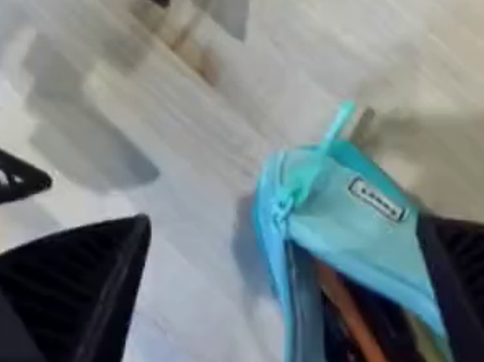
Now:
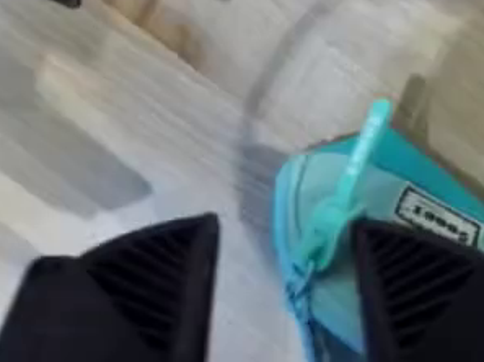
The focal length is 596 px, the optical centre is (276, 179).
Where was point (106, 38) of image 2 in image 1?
[146, 56]
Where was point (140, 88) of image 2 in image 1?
[165, 96]
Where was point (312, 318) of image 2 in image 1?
[286, 237]
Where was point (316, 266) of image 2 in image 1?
[293, 202]
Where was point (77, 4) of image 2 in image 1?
[164, 6]
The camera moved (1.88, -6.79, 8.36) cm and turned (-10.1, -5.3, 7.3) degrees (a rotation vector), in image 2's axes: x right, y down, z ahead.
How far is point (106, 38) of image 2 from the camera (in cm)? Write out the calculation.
Match in image 1: (146, 56)
Lens distortion: small
With the camera's turn undone = (146, 56) rotated by (10.1, 5.3, -7.3) degrees = (176, -40)
Disparity in y = -40 − 38 = -78 px
Pixels from centre = -40 − 179 = -219 px
Depth = (focal length × move down − pixels from centre × move ahead) ÷ disparity = (596 × (-6.79) − (-219) × 8.36) ÷ (-78) = (-4046.84 − (-1830.84)) ÷ (-78) = -2216 ÷ (-78) = 28.4 cm
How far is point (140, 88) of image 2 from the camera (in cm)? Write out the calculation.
Match in image 1: (165, 96)
Lens distortion: small
With the camera's turn undone = (165, 96) rotated by (10.1, 5.3, -7.3) degrees = (201, -1)
Disparity in y = -1 − 88 = -89 px
Pixels from centre = -1 − 179 = -180 px
Depth = (focal length × move down − pixels from centre × move ahead) ÷ disparity = (596 × (-6.79) − (-180) × 8.36) ÷ (-89) = (-4046.84 − (-1504.8)) ÷ (-89) = -2542.04 ÷ (-89) = 28.6 cm
